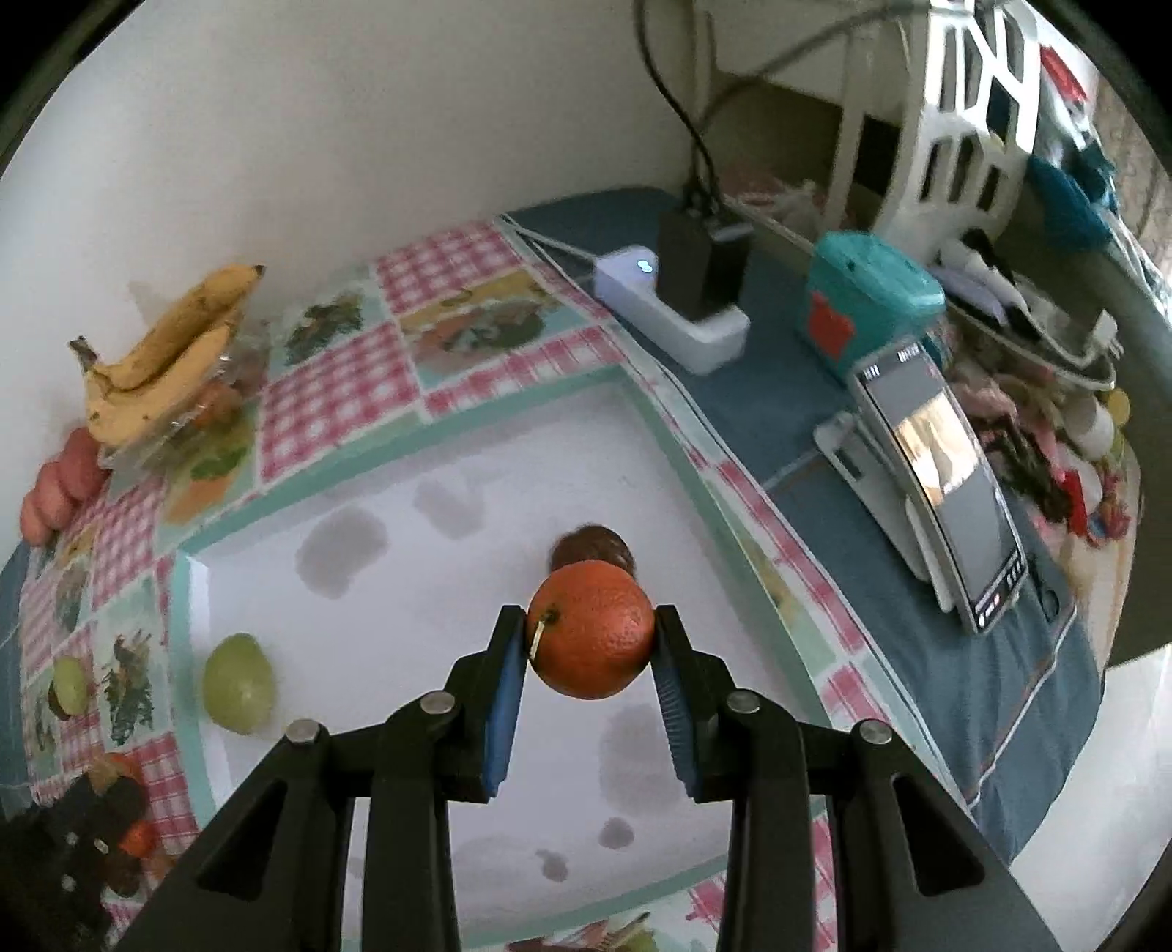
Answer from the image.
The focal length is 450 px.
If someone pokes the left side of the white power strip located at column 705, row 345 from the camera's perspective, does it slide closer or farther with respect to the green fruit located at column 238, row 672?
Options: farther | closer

farther

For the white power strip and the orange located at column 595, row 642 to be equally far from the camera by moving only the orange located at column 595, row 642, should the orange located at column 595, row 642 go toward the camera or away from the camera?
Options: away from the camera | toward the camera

away from the camera

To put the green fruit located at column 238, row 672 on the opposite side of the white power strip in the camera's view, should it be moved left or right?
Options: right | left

right

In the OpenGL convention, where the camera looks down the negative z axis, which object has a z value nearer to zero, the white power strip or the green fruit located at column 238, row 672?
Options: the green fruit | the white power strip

the green fruit

